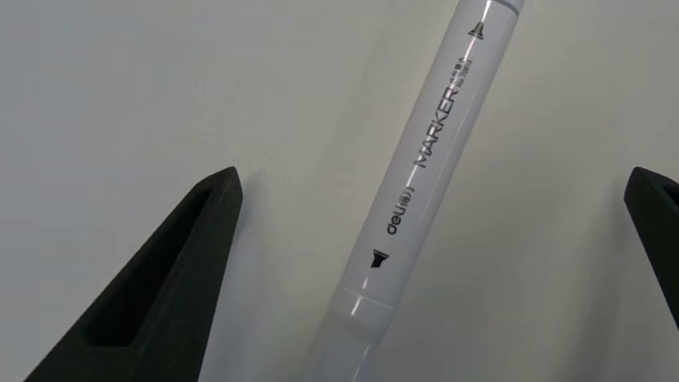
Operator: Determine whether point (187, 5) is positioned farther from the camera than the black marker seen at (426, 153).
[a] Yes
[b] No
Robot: [a]
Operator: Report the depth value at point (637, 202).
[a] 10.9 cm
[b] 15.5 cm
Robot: [a]
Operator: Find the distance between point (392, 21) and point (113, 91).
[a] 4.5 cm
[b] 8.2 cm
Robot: [b]
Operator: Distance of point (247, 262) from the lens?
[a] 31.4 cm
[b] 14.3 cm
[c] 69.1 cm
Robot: [b]
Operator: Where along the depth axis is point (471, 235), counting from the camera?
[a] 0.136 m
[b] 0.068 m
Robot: [a]
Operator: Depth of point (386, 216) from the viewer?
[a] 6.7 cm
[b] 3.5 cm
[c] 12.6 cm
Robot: [c]
